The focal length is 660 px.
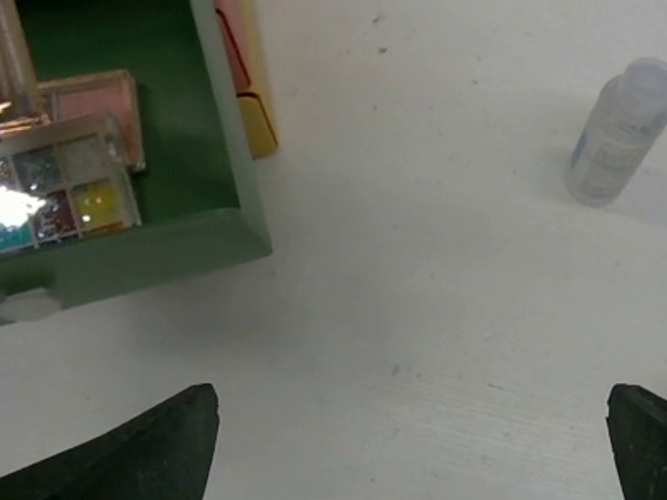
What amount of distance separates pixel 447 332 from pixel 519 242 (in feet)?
0.253

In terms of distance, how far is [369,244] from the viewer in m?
0.434

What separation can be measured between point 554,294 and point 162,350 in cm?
25.1

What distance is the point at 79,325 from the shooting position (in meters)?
0.440

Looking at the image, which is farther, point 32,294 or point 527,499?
point 527,499

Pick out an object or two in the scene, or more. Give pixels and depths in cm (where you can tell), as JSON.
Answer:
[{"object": "drawer", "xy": [75, 272], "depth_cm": 25.6}, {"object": "clear bottle", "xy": [617, 130]}]

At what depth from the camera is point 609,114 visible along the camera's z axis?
34.5 centimetres

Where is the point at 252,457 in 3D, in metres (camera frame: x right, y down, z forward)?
(-0.048, 0.125, 0.395)

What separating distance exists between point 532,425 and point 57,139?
292 mm

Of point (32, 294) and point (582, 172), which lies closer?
point (32, 294)

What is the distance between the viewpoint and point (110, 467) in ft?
0.333

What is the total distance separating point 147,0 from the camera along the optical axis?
1.067 ft

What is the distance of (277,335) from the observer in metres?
0.420

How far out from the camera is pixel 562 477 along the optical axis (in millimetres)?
367

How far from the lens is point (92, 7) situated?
1.073 ft

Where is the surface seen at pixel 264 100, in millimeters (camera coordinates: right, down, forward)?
(-40, -89, 412)

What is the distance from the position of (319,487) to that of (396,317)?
4.47 inches
